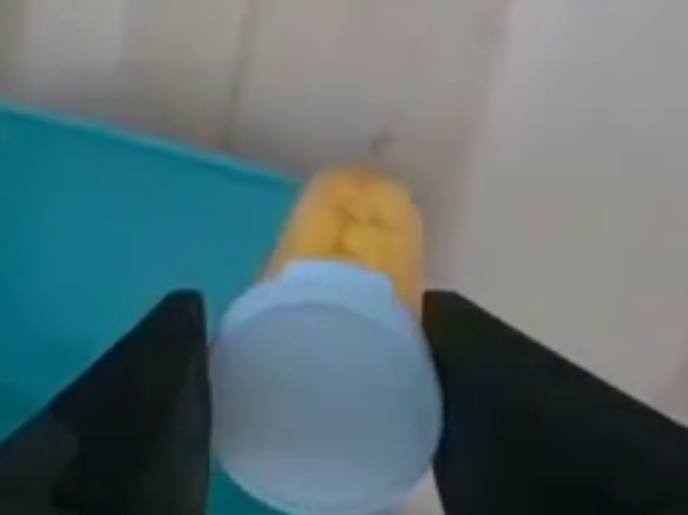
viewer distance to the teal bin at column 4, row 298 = 14.9 inches.
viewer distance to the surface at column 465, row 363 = 3.6 inches.
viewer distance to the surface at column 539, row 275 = 13.0 inches.
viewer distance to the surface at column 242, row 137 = 13.6 inches.
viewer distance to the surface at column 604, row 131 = 12.5 inches.
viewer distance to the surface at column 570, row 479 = 2.8 inches.
